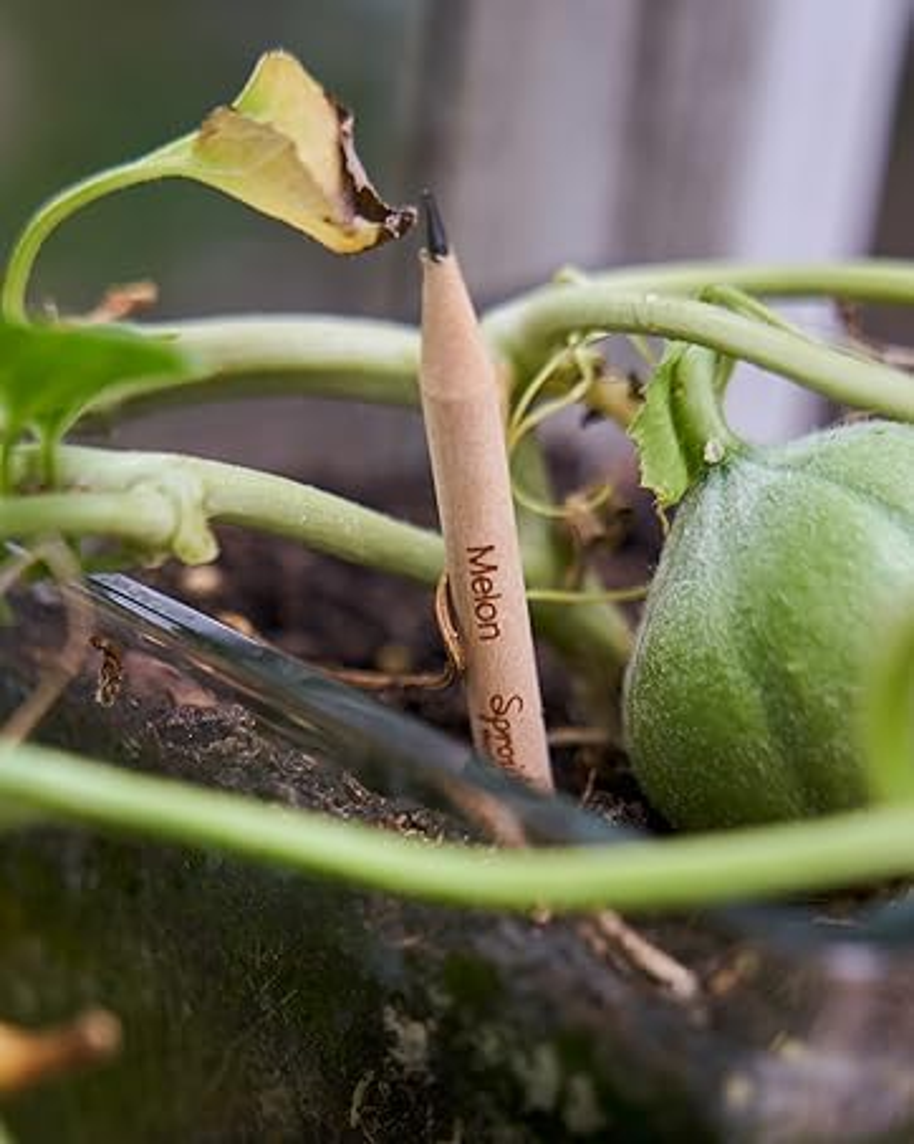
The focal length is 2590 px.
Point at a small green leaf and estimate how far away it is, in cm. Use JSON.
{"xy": [662, 435], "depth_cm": 25.1}
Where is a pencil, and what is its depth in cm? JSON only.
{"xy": [480, 518], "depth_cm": 23.7}
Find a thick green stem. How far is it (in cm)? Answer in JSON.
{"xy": [309, 526], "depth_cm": 25.1}
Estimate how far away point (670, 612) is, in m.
0.24
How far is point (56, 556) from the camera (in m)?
0.22
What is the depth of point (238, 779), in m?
0.23
